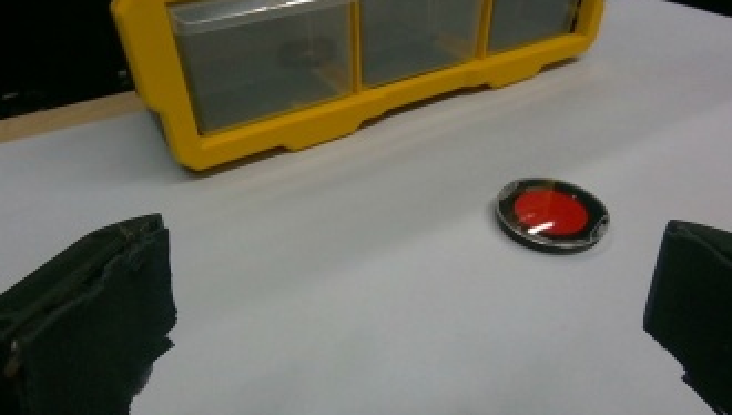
Operator: Give me the depth of the disc seen at (551,214). Measure in centimetres. A rough figure will do.
Robot: 27
Operator: I want to know how far pixel (74,329) is from the camera. Measure in centimetres. A rough figure will do.
Robot: 6
Operator: distance camera pixel (231,245)
Measure in centimetres. A rough figure will do.
Robot: 27
Operator: Between pixel (433,307) and the disc seen at (551,214), how far is it in centimetres? A rough figure will do.
Robot: 9
Operator: From the camera's point of view, is pixel (116,305) or pixel (27,254) farther away?
Robot: pixel (27,254)
